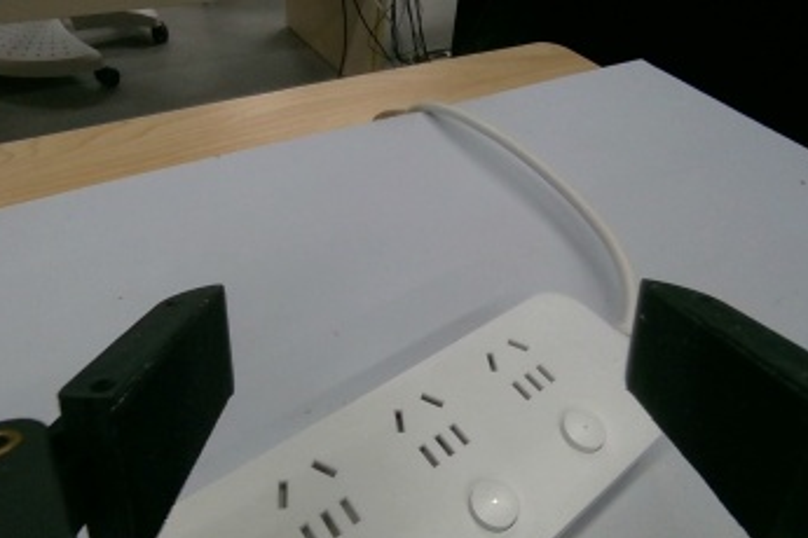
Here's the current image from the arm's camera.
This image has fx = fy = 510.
the power strip camera range (mm) = 153
lens-to-round button located at [492, 497] distance (mm) = 147
grip width for the round button located at [492, 497] (mm) = 14
